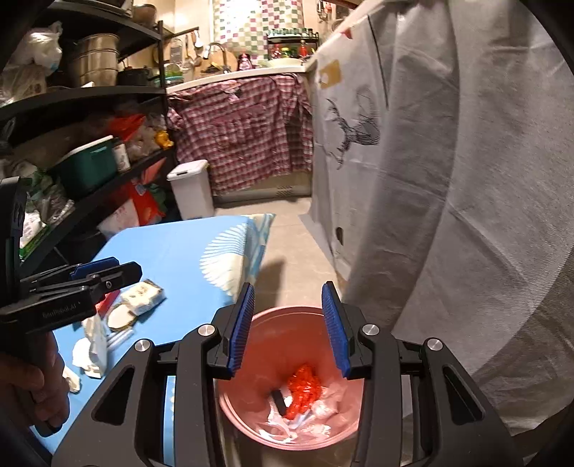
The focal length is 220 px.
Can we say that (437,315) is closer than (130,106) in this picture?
Yes

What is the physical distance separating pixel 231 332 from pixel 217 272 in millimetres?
350

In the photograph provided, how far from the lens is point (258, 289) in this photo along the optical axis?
0.797m

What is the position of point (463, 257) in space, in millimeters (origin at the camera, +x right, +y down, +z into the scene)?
(195, 24, 184)

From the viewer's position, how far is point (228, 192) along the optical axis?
1.299m

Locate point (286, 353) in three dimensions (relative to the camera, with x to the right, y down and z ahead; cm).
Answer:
(-0.1, 25.3, 42.5)

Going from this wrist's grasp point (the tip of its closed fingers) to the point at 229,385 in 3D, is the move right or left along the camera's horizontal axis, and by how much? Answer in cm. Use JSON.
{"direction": "left", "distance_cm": 9.2}

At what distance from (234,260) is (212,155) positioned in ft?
3.132

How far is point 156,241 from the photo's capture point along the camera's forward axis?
1.714 ft

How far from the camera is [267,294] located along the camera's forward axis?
0.772m

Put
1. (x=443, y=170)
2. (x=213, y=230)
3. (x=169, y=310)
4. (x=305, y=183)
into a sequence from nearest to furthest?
(x=443, y=170) → (x=169, y=310) → (x=213, y=230) → (x=305, y=183)

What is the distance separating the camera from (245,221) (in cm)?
58.5

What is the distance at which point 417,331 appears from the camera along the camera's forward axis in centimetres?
27.2

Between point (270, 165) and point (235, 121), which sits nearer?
point (235, 121)

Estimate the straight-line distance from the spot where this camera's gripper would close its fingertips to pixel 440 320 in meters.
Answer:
0.228

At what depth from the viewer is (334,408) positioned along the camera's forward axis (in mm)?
373

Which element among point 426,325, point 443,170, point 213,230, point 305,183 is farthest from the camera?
point 305,183

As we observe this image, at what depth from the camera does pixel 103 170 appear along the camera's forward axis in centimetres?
57.1

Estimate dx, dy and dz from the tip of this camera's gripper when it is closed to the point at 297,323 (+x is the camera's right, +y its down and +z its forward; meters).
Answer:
(0.018, 0.126, 0.257)

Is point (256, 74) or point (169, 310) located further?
point (256, 74)

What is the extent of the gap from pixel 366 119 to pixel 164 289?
0.516 metres

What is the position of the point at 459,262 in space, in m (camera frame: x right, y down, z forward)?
(0.195, 0.030, 0.193)

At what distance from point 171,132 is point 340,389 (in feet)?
4.632

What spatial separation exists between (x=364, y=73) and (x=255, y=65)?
155.2 centimetres

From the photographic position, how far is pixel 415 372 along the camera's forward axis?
0.061 meters

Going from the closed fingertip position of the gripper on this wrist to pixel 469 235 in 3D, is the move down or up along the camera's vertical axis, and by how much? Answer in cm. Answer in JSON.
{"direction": "up", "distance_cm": 3.7}

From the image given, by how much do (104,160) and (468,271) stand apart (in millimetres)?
1000
